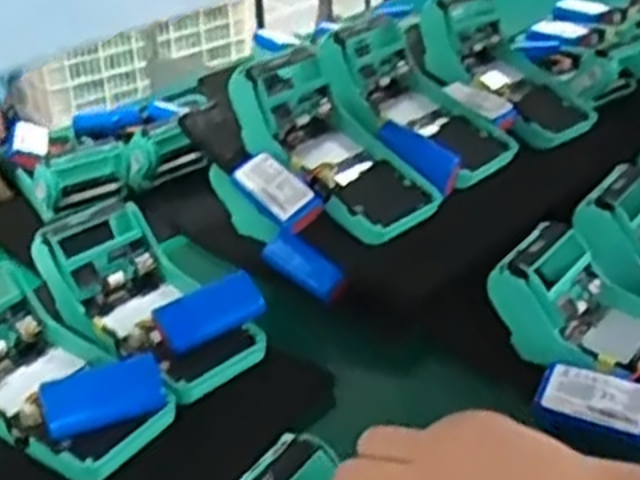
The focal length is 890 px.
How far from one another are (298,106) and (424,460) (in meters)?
0.363

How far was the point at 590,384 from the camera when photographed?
51.7 cm

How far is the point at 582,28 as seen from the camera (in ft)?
3.245

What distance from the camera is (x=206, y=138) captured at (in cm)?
68.7

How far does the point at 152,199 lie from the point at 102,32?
0.353 meters

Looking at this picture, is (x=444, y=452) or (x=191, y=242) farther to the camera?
(x=191, y=242)

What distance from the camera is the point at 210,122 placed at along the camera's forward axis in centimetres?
70.8

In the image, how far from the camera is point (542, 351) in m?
0.553

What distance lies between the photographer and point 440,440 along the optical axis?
381 mm

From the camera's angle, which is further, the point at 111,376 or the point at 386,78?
the point at 386,78

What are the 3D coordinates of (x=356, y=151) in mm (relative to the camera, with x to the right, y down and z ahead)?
(29, -69, 694)

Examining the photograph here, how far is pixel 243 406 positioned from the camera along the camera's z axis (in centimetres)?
54.6

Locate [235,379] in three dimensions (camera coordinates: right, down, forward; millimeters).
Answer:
(-52, 86, 549)

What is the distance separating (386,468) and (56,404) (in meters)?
0.213

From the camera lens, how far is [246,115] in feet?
2.192

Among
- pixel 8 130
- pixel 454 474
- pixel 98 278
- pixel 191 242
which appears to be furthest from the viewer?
pixel 8 130

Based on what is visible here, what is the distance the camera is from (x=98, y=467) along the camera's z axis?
484 mm

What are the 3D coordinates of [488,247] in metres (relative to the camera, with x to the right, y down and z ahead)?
(0.128, 0.006, 0.676)

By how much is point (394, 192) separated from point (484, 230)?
0.080 metres

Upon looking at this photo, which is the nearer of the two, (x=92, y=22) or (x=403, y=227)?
(x=403, y=227)

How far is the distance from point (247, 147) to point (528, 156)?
0.236 m

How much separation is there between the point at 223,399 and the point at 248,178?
17.0cm

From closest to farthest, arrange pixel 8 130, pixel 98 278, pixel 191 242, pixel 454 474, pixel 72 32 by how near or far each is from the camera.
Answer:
pixel 454 474 < pixel 98 278 < pixel 191 242 < pixel 8 130 < pixel 72 32
